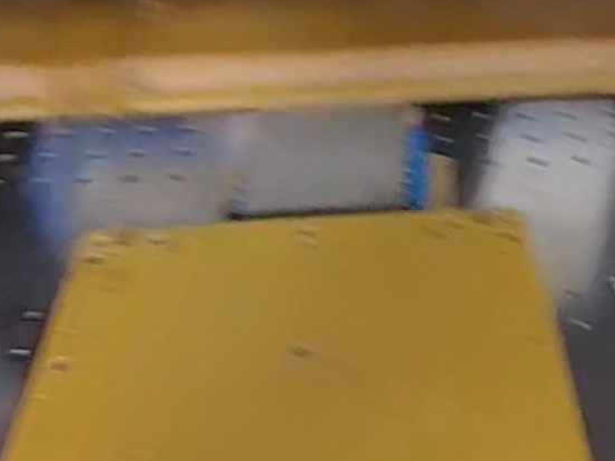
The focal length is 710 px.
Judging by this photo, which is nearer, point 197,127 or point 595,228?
point 197,127

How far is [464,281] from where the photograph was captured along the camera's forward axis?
0.955ft

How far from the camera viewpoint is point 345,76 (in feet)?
0.321

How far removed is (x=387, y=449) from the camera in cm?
23.7

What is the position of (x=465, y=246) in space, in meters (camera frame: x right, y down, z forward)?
(0.069, 0.007, 0.301)

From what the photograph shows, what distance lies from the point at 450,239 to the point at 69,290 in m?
0.159

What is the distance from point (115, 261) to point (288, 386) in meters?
0.100

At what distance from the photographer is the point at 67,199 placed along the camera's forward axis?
499 mm

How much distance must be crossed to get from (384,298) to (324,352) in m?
0.036

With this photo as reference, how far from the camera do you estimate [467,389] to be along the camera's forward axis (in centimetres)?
25.6

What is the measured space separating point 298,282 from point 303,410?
0.210 feet

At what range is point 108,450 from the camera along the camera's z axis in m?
0.246

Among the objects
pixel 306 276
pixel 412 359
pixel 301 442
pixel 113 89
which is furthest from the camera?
pixel 306 276

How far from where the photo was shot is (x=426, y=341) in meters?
0.275

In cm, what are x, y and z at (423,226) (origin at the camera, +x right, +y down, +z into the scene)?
(5.2, -0.2, 31.2)

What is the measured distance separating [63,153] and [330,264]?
266 mm

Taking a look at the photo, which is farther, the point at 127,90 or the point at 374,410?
the point at 374,410

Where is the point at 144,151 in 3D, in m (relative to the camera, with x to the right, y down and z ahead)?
(-0.112, -0.054, 0.522)

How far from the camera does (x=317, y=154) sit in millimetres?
381

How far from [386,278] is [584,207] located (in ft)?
1.342

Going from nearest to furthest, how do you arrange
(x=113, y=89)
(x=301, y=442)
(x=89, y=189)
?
(x=113, y=89)
(x=301, y=442)
(x=89, y=189)

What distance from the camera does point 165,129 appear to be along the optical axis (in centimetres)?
52.4

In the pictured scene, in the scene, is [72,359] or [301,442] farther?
[72,359]
